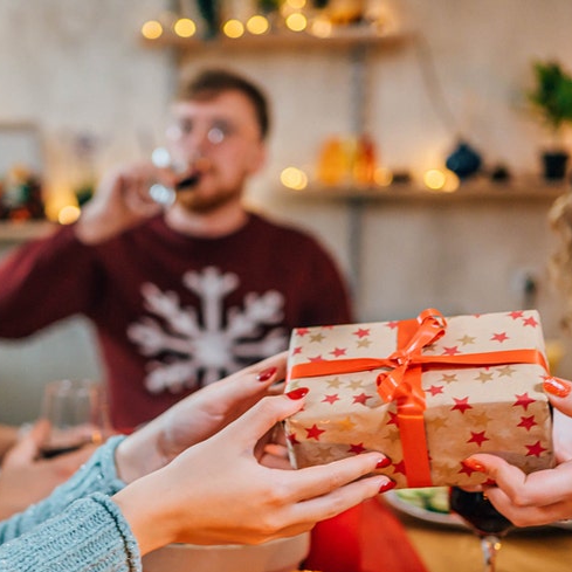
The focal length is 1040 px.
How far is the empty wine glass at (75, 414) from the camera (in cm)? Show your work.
Endpoints: (65, 379), (65, 454)
Real size ≈ 12.5 cm
Size in the image = 454 - 379 = 75 px
Distance from the camera = focal length × real size / size in the image = 1040 × 12.5 / 75 = 173.3 cm
